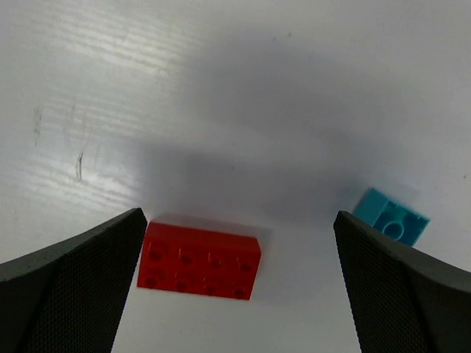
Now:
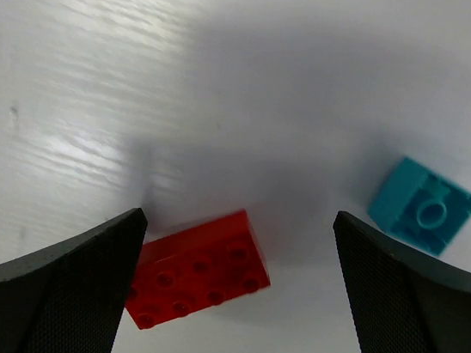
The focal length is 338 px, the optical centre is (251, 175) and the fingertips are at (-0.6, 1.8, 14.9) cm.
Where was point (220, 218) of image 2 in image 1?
[232, 234]
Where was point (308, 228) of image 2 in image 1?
[298, 242]
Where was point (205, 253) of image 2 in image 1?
[216, 254]
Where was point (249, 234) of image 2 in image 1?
[258, 256]
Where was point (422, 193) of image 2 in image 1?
[385, 216]
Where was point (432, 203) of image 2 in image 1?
[393, 224]
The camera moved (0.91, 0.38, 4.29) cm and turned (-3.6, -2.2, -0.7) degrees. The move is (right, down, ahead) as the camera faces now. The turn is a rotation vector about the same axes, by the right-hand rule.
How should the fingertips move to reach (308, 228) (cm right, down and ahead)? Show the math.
Match in image 1: (298, 242)
Lens distortion: small
Without the rotation = (298, 242) rotated by (3.6, 2.2, 0.7) degrees = (310, 221)
Parallax in y = 221 - 228 = -7 px, too small to triangulate
Depth by eye: about 15.6 cm
Right of the camera = (x - centre x) * depth / focal length = (308 - 251) * 15.6 / 338 = 2.6 cm
Down from the camera = (y - centre y) * depth / focal length = (228 - 175) * 15.6 / 338 = 2.4 cm
From the fingertips = (right, down, depth) - fingertips = (2.6, 2.4, 15.6) - (-0.6, 1.8, 14.9) = (3.2, 0.6, 0.7) cm
Would closing now pinch that exact spot? maybe
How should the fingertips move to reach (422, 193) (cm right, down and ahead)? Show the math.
Match in image 1: (385, 216)
Lens distortion: small
Without the rotation = (385, 216) rotated by (3.6, 2.2, 0.7) degrees = (399, 197)
Parallax in x = 399 - 422 = -23 px
Pixels from centre = 399 - 251 = 148 px
Depth = (focal length * move right - pixels from centre * move ahead) / parallax = (338 * 0.91 - 148 * 4.29) / (-23) = (307.58 - 634.92) / (-23) = -327.34 / (-23) = 14.2 cm
Right of the camera = (x - centre x) * depth / focal length = (422 - 251) * 14.2 / 338 = 7.2 cm
Down from the camera = (y - centre y) * depth / focal length = (193 - 175) * 14.2 / 338 = 0.8 cm
From the fingertips = (right, down, depth) - fingertips = (7.2, 0.8, 14.2) - (-0.6, 1.8, 14.9) = (7.8, -1.0, -0.7) cm
Would closing now pinch that exact spot? no
